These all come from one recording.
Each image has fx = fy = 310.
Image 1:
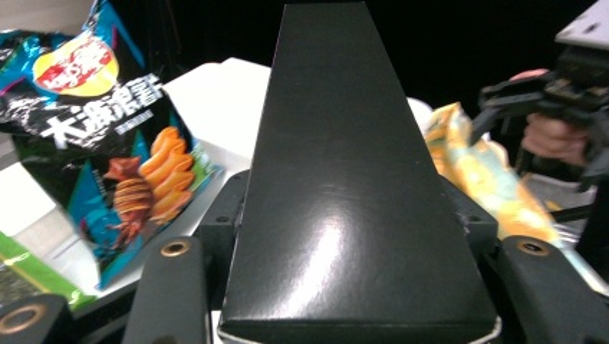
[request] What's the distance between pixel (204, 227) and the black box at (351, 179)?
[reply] Roughly 3.8 centimeters.
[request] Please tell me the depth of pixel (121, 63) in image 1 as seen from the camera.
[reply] Roughly 25.7 centimeters.
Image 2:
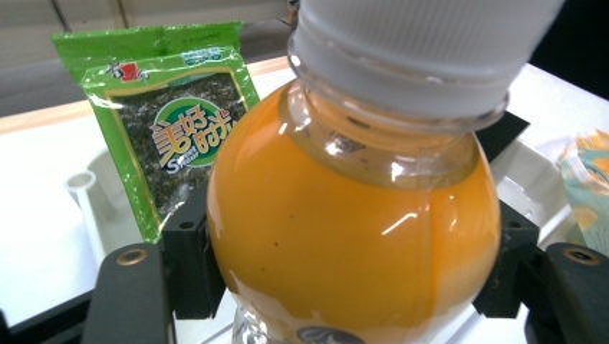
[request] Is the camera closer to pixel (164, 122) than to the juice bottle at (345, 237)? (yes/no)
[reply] No.
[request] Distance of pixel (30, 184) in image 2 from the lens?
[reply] Roughly 22.2 centimeters.
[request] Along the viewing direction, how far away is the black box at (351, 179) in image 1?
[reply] Roughly 8.2 centimeters.
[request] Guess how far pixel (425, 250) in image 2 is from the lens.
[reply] Roughly 5.7 centimeters.
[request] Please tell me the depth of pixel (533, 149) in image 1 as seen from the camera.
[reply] Roughly 34.7 centimeters.
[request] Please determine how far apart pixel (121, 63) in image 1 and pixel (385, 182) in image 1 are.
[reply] Roughly 26.4 centimeters.
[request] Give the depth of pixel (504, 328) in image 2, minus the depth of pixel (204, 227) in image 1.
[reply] 11.7 centimeters.
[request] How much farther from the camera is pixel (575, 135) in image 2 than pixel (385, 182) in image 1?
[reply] 28.2 centimeters.
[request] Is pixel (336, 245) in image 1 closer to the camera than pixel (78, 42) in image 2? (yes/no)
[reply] Yes.
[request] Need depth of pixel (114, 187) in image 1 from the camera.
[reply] Roughly 24.0 centimeters.
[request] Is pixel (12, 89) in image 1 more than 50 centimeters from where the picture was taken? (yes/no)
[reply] No.
